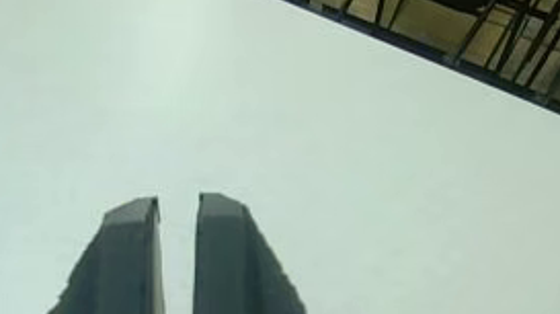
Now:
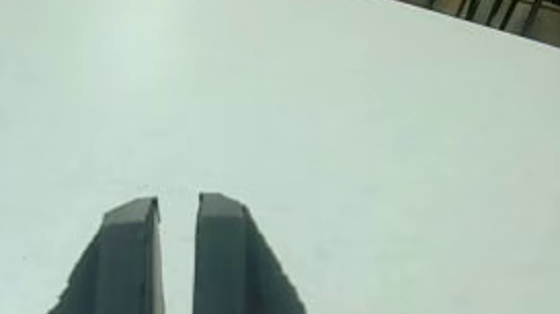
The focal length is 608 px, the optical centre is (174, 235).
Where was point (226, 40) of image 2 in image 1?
[274, 89]
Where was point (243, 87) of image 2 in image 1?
[286, 138]
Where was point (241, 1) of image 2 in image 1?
[289, 50]
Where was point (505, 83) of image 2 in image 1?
[528, 154]
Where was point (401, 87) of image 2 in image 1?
[431, 150]
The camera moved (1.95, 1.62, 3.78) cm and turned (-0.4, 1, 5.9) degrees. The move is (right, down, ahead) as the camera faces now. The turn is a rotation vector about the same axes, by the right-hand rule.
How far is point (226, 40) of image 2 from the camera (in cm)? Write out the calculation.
Same point in image 1: (274, 89)
Lens distortion: small
Corrected for the turn = (274, 89) rotated by (0.4, -1, -5.9) degrees = (248, 76)
Disparity in y = 76 − 40 = 36 px
Pixels from centre = 76 − 235 = -159 px
Depth = (focal length × move down − pixels from centre × move ahead) / disparity = (608 × 1.62 − (-159) × 3.78) / 36 = (984.96 − (-601.02)) / 36 = 1585.98 / 36 = 44.1 cm
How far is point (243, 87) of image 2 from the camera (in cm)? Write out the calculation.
Same point in image 1: (286, 138)
Lens distortion: small
Corrected for the turn = (286, 138) rotated by (0.4, -1, -5.9) degrees = (264, 123)
Disparity in y = 123 − 87 = 36 px
Pixels from centre = 123 − 235 = -112 px
Depth = (focal length × move down − pixels from centre × move ahead) / disparity = (608 × 1.62 − (-112) × 3.78) / 36 = (984.96 − (-423.36)) / 36 = 1408.32 / 36 = 39.1 cm
